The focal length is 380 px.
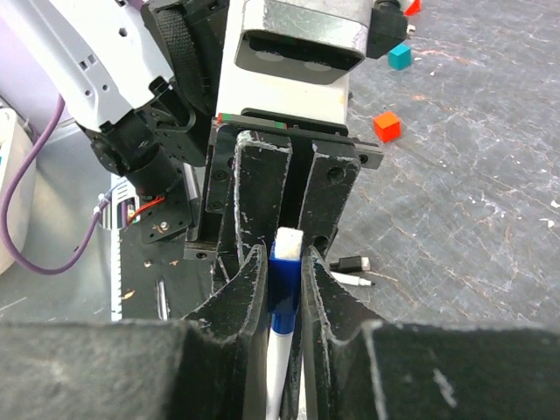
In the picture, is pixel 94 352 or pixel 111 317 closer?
pixel 94 352

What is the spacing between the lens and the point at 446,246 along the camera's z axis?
14.80 inches

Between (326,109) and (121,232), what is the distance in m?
0.425

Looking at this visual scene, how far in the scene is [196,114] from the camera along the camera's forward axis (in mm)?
266

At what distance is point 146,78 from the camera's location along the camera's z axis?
26.6 centimetres

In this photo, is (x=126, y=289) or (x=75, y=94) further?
(x=126, y=289)

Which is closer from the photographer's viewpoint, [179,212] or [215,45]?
[215,45]

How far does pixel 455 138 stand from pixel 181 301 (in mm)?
378

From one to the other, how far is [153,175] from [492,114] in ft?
1.442

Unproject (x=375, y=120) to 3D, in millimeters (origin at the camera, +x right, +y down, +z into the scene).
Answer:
(124, -115, 483)

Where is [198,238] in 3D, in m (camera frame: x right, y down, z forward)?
(-0.045, 0.016, 0.213)

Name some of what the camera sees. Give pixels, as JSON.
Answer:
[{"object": "white pen", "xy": [273, 362]}]

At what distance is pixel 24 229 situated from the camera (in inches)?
21.98

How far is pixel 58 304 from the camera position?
469 mm

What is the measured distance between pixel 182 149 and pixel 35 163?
51.1cm

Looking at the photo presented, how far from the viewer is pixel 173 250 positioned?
46.9 centimetres

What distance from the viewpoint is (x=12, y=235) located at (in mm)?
515

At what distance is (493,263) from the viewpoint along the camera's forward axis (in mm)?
352
